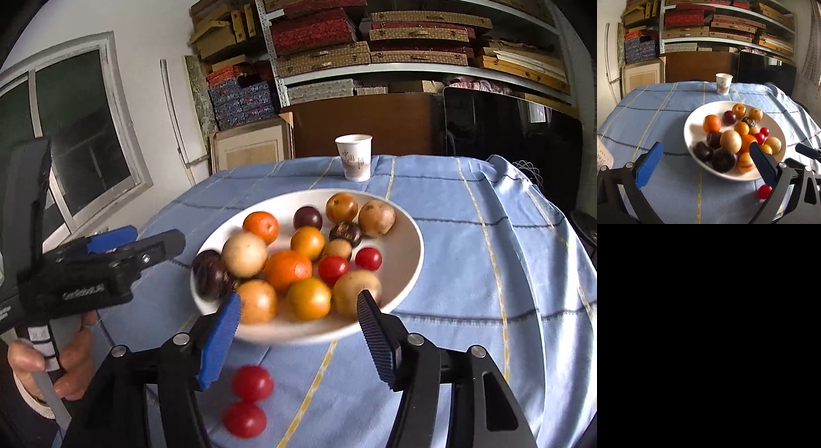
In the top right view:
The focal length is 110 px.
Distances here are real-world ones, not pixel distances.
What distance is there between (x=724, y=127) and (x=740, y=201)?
7.51 inches

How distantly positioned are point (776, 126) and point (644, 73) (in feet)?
4.41

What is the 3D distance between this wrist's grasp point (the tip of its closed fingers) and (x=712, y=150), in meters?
0.09

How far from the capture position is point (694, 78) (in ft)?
3.97

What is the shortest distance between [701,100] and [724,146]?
10.36 inches

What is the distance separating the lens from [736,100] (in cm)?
43.1

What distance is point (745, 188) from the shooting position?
15.1 cm

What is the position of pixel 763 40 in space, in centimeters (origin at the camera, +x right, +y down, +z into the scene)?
(68.4, -88.5, 96.9)

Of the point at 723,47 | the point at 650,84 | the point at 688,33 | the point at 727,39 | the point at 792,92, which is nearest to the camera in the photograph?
the point at 650,84

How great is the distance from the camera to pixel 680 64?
1119 millimetres

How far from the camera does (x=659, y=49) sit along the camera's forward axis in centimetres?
105.6

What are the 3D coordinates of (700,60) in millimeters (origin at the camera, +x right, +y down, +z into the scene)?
(-99, -590, 1119)

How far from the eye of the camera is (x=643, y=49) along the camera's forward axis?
100.8 centimetres

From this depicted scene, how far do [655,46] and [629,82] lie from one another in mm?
563

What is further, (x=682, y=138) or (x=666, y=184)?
(x=682, y=138)

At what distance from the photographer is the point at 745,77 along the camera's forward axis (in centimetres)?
116.5

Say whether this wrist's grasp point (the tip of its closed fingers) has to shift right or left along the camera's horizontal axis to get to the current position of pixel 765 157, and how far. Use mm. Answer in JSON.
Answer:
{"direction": "right", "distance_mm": 54}

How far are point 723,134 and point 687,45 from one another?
1.24 m

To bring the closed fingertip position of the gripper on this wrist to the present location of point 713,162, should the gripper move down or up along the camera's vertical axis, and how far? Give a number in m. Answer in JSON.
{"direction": "down", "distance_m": 0.043}

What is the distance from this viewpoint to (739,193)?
0.14 m

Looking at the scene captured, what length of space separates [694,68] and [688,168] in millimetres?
1158

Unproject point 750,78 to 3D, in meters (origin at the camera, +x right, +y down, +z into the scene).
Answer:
(0.505, -0.400, 1.169)

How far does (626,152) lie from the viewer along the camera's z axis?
0.612ft

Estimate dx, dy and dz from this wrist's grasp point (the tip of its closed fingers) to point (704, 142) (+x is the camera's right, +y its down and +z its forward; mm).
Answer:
(-5, 32, 102)

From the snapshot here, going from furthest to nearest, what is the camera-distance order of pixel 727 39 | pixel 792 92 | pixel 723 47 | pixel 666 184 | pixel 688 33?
pixel 792 92 → pixel 723 47 → pixel 727 39 → pixel 688 33 → pixel 666 184

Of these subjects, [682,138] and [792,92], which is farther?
[792,92]

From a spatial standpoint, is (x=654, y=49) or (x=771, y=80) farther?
(x=771, y=80)
